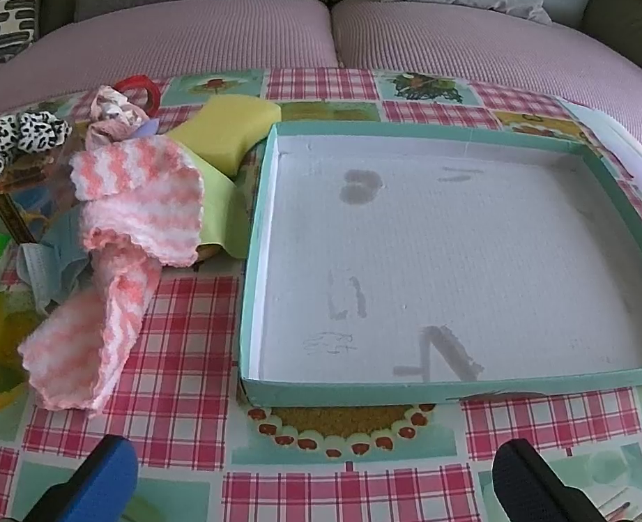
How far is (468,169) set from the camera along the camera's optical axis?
348 mm

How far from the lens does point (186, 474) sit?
0.182 meters

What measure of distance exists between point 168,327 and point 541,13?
103.4 cm

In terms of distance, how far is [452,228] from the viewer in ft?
0.974

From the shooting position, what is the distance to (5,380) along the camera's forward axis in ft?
0.690

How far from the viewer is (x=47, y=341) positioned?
0.658ft

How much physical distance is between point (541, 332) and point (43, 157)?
14.62 inches

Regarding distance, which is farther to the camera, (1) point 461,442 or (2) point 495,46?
(2) point 495,46

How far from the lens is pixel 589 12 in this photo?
2.880 feet

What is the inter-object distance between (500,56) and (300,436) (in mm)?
645

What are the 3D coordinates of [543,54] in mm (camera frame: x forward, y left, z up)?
(625, -391, 379)

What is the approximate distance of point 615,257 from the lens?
278 mm

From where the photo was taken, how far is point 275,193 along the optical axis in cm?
31.9

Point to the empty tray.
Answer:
(472,373)

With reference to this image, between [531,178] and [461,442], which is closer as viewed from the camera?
[461,442]

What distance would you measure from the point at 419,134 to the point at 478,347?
0.195 meters

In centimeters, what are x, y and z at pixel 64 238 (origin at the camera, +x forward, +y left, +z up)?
(25.8, 17.6, 2.0)

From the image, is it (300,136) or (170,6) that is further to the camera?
(170,6)
